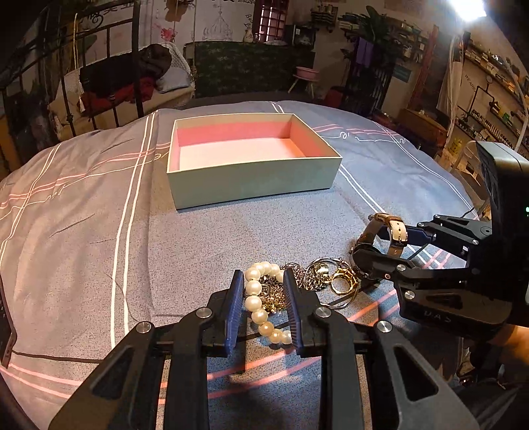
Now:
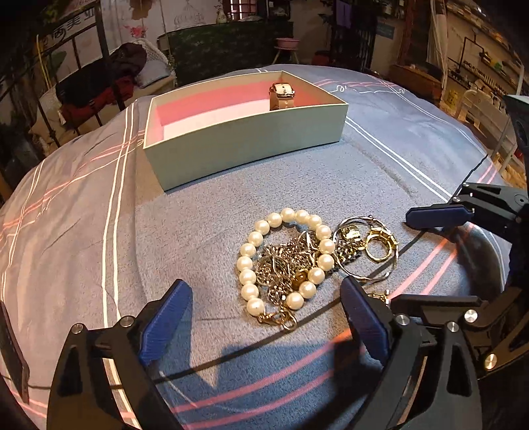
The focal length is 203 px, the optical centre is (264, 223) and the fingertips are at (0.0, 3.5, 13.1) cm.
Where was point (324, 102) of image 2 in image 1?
[322, 154]
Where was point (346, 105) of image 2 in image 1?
[340, 158]
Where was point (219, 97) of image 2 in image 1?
[234, 130]
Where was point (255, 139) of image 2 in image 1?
[259, 181]
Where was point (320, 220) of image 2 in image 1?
[299, 256]
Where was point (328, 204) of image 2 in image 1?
[308, 244]
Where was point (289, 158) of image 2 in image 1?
[284, 199]
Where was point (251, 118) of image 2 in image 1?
[258, 165]
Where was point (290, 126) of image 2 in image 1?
[290, 173]
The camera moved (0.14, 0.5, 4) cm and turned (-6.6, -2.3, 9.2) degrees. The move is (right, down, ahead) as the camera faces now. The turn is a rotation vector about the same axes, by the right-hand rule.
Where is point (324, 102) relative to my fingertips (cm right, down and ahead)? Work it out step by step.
Match in image 1: (322, 154)
Lens distortion: too large to triangulate
Estimated depth ≈ 20.2 cm
Right of the camera ≈ 7.1 cm
Down from the camera ≈ -14.3 cm
Offset = (right, down, depth) - fingertips = (7.1, -14.3, 20.2) - (0.0, 3.5, 13.1) = (7.1, -17.8, 7.1) cm
Between the fingers? no
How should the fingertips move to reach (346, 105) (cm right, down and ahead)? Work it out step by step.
Match in image 1: (340, 158)
Lens distortion: too large to triangulate
Estimated depth ≈ 17.1 cm
Right of the camera ≈ 8.5 cm
Down from the camera ≈ -12.1 cm
Offset = (right, down, depth) - fingertips = (8.5, -12.1, 17.1) - (0.0, 3.5, 13.1) = (8.5, -15.6, 4.0) cm
Between the fingers? no
